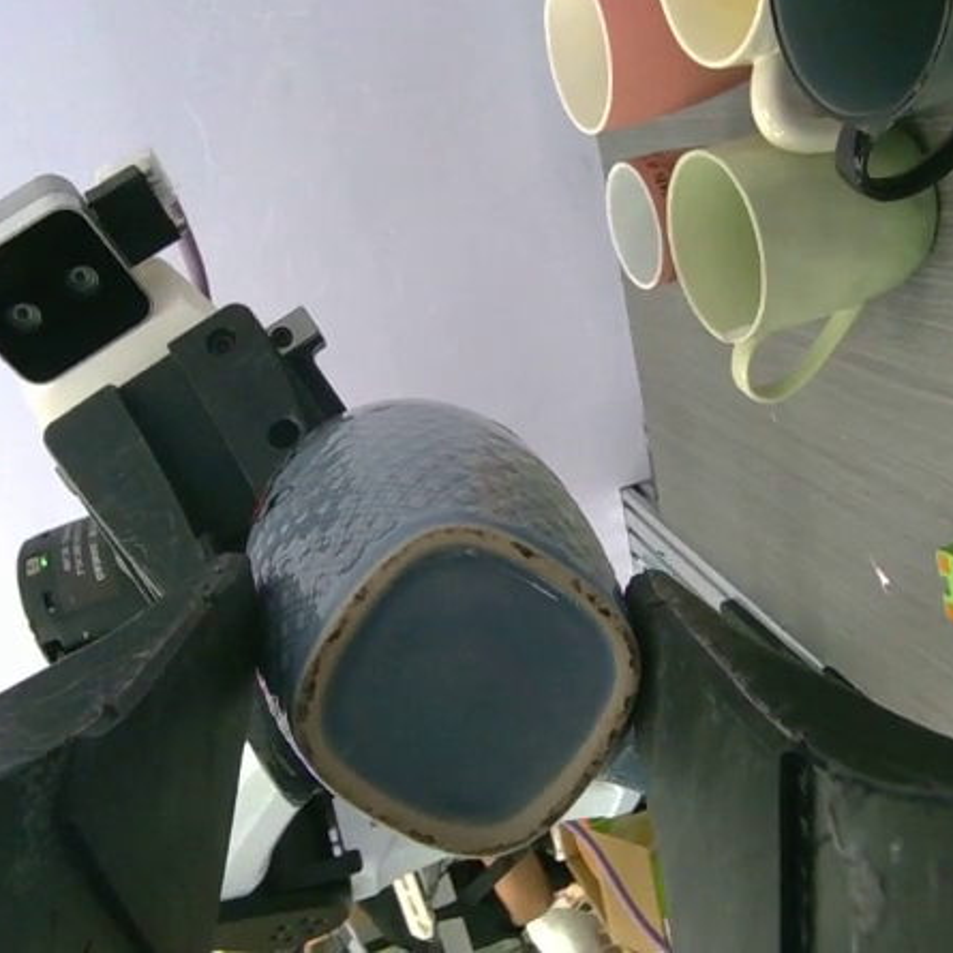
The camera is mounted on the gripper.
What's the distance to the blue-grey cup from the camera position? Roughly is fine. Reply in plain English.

The depth of the blue-grey cup is 5 inches.

